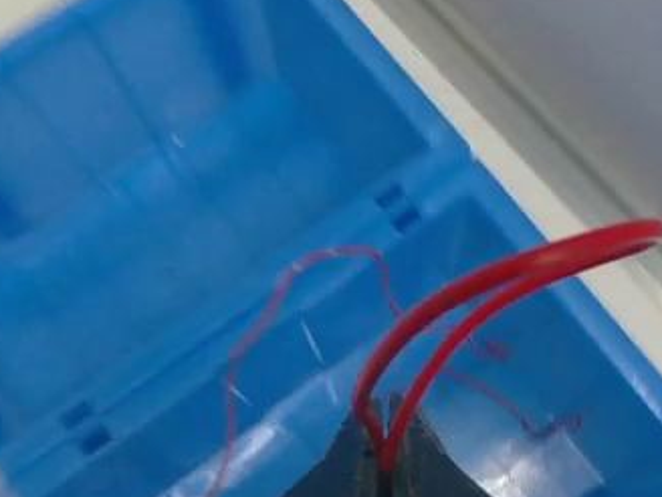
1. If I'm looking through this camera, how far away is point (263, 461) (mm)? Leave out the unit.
368
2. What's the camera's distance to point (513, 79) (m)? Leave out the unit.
0.464
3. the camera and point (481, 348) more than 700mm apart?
Nope
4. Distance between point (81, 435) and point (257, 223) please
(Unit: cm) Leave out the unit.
16.8
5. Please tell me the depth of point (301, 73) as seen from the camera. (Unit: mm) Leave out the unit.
395
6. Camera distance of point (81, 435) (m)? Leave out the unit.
0.272
